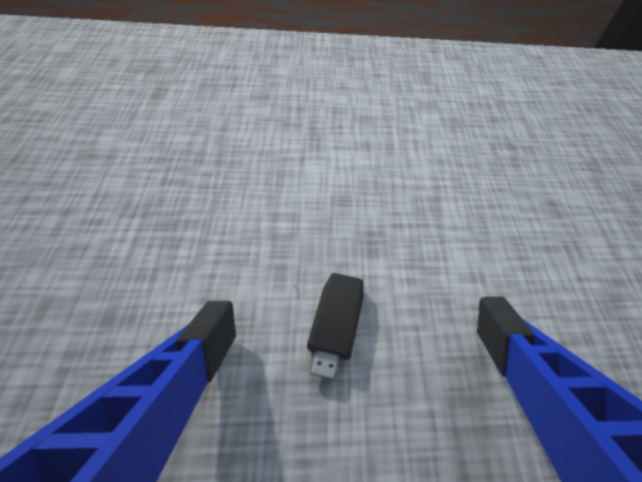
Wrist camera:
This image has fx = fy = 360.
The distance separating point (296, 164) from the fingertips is 8 centimeters.
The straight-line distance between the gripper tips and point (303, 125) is 10 centimeters.
